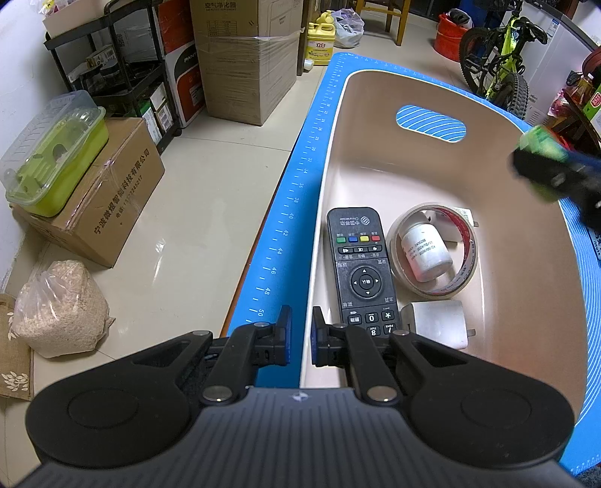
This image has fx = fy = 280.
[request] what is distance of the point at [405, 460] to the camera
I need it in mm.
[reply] Looks like 37 millimeters.
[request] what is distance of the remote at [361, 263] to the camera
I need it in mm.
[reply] Looks like 225 millimeters.
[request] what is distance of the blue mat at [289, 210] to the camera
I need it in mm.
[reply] Looks like 273 millimeters.
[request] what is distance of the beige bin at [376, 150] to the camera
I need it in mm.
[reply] Looks like 287 millimeters.
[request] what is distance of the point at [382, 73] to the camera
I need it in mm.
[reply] Looks like 212 millimeters.
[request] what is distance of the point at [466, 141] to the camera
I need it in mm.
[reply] Looks like 253 millimeters.
